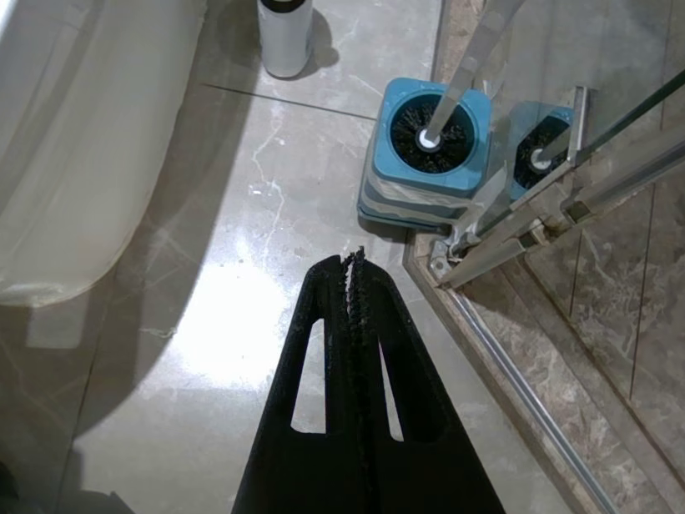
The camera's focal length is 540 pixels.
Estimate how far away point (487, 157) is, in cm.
48.9
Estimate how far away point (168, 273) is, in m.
0.651
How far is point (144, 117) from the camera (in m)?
0.584
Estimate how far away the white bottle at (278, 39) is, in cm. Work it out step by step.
True span ≈ 5.9 cm
Edge pixels: (260, 39), (311, 39)
Apparent span = 311 - 260 = 51 px
Depth = focal length × true span / apparent span = 540 × 5.9 / 51 = 62.5 cm
